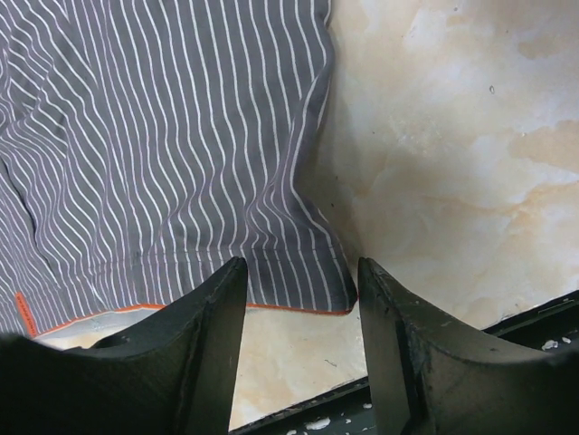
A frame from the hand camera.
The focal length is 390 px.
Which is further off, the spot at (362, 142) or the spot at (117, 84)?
That's the spot at (117, 84).
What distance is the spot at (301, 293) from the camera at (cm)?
Depth: 15.5 cm.
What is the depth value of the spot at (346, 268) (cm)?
14.9 cm from the camera.
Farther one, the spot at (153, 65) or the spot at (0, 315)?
The spot at (0, 315), it's more distant.
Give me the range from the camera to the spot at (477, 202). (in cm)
Looks like 13.0 cm.
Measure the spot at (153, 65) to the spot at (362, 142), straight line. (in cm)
Best guess: 9.9 cm.
